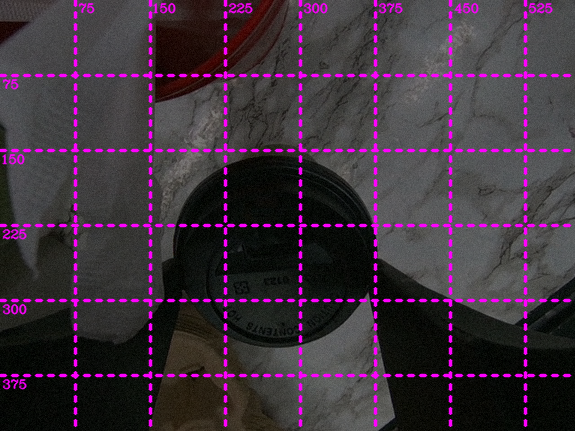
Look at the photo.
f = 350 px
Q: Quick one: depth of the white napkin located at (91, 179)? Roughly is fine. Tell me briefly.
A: 2 inches or so.
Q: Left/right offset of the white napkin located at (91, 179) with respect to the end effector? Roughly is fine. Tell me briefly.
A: 1 inch left or so.
